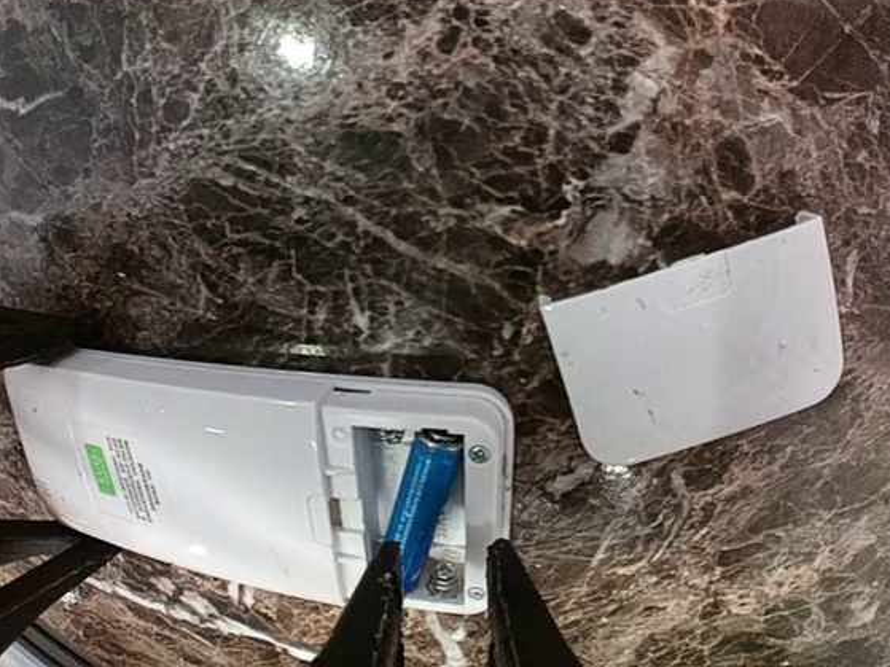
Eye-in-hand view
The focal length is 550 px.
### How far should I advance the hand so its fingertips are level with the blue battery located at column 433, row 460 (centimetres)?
I'd say 1.4 cm.

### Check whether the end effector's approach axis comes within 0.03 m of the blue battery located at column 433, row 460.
Yes

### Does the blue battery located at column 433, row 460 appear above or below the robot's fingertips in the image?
The blue battery located at column 433, row 460 appears above the robot's fingertips in the image.

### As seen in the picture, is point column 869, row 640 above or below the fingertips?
In the picture, point column 869, row 640 is below the fingertips.

